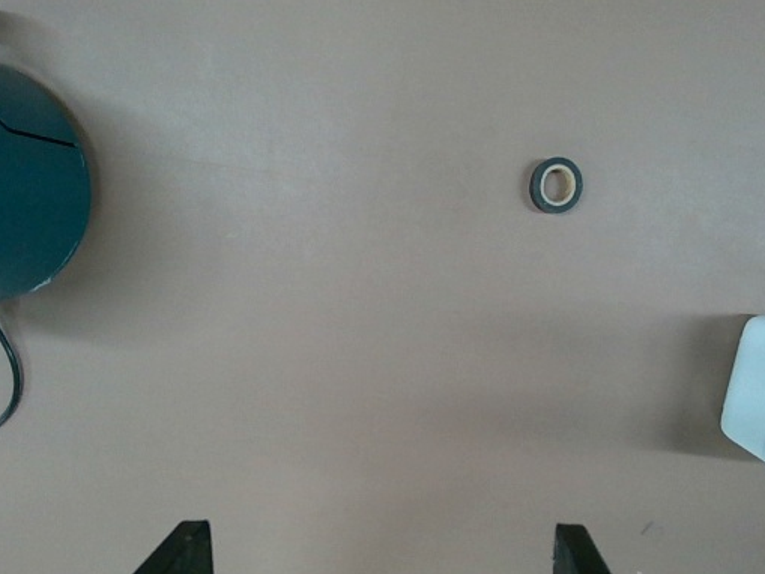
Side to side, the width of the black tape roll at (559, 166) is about 5.4cm.
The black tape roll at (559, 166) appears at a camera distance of 58.8cm.
